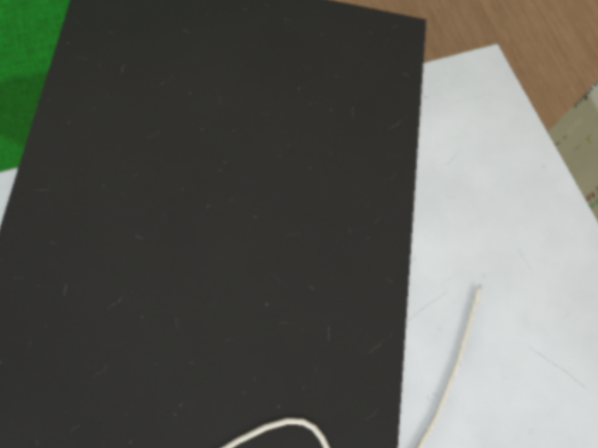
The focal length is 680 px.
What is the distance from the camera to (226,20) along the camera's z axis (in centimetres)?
49.5

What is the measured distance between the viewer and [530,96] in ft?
4.87

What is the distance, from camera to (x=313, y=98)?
1.574ft

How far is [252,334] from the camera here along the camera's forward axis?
40.4cm

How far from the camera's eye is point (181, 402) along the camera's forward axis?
0.38 metres

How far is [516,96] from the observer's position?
511 millimetres

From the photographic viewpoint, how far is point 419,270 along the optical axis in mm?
441

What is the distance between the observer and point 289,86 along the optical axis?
0.48 m

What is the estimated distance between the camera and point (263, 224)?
43.5 cm
